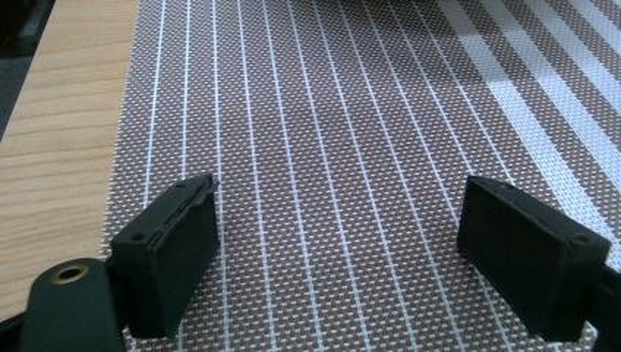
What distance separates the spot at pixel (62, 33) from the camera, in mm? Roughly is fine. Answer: 153
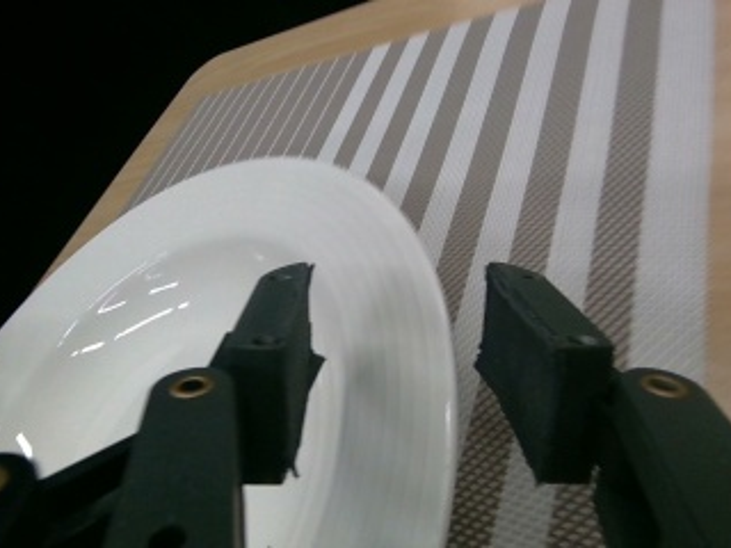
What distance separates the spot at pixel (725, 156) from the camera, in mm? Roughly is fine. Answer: 133
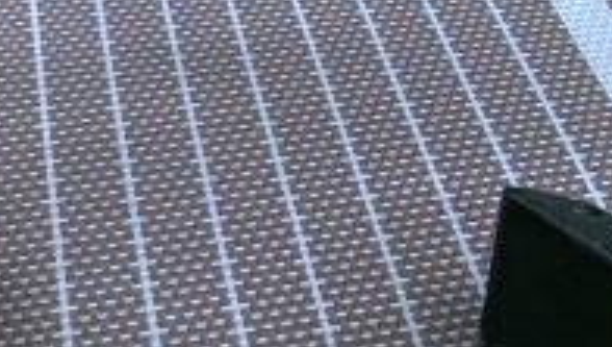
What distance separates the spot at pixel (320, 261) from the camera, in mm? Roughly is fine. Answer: 109
